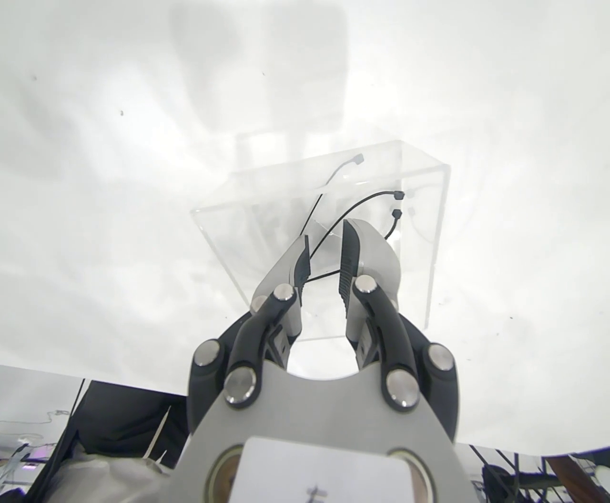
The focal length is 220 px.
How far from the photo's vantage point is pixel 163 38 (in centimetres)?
8.4

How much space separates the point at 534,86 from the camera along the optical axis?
92mm

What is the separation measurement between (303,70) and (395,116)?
1.78 inches

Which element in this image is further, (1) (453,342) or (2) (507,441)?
(2) (507,441)

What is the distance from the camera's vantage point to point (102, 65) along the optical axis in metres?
0.088

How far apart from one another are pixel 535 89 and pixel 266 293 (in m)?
0.145

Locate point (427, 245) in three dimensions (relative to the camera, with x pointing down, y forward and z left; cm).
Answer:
(0.7, 13.8, -6.8)

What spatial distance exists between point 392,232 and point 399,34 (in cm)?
9.3

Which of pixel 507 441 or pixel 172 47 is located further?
pixel 507 441

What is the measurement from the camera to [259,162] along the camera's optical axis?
110 millimetres

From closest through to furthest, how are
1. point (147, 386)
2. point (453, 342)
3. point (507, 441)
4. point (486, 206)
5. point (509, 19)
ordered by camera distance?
1. point (509, 19)
2. point (486, 206)
3. point (453, 342)
4. point (147, 386)
5. point (507, 441)

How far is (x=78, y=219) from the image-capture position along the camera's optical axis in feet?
0.420

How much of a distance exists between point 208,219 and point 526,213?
0.190 metres

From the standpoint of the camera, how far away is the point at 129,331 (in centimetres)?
19.3

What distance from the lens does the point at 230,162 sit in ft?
0.360

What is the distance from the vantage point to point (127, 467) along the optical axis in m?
0.656

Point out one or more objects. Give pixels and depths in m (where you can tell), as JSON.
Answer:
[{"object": "box", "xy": [431, 228], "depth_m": 0.131}, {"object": "tie", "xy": [358, 203]}]

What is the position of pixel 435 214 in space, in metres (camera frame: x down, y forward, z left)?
(-0.012, 0.126, -0.067)
